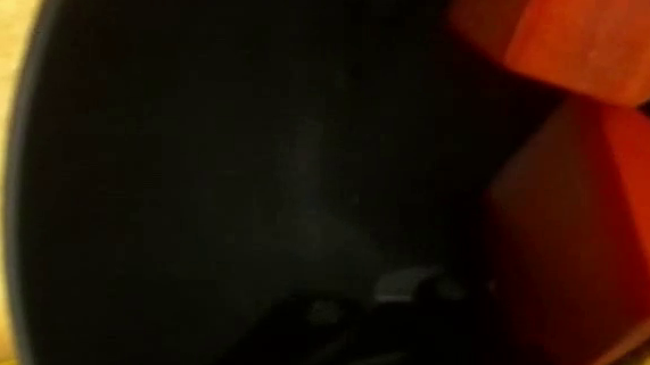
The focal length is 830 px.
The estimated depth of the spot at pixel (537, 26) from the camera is 0.119 m.
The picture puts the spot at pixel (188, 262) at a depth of 0.142 m.
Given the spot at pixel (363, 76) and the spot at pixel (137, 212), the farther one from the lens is the spot at pixel (363, 76).
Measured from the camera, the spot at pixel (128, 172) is 0.125 m away.
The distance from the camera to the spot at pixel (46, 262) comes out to 0.112 m.
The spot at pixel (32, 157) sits 0.104 m from the camera.
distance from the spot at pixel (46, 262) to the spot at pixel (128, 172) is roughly 0.019 m
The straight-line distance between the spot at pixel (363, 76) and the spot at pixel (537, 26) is 0.045 m.
